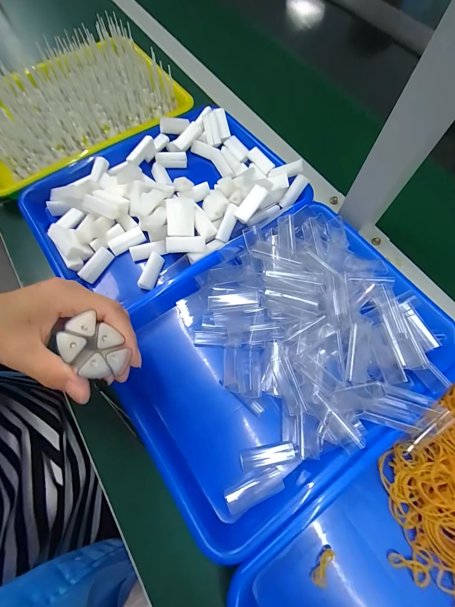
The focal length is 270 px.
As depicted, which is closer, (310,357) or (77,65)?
(310,357)

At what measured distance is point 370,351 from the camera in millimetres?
267

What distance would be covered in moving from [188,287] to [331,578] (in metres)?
0.301

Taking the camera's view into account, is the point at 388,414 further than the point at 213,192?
No

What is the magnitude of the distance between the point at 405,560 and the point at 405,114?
0.393 meters

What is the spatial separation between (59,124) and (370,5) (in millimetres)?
1100

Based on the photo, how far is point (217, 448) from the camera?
0.280 metres

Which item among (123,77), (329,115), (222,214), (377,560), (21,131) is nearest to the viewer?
(377,560)

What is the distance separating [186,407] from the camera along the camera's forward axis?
29.9cm

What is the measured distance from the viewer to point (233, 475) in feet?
0.863

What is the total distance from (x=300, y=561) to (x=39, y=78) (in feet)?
2.226

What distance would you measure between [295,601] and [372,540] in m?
0.083

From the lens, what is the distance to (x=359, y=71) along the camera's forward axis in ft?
3.805

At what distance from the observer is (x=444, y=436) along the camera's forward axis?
263mm

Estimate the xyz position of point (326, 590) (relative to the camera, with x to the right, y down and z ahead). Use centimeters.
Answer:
(8.4, 24.5, 23.0)

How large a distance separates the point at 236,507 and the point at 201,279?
22.8 cm

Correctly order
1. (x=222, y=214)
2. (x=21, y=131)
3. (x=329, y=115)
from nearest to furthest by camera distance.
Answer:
1. (x=222, y=214)
2. (x=21, y=131)
3. (x=329, y=115)

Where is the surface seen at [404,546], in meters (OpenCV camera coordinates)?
(0.156, 0.214, 0.238)

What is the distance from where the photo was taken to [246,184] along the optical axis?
34.1 centimetres

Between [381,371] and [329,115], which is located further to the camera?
[329,115]

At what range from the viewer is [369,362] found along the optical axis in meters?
0.264

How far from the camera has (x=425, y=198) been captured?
156.2cm

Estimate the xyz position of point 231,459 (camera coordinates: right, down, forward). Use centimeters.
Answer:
(0.4, 15.8, 27.3)
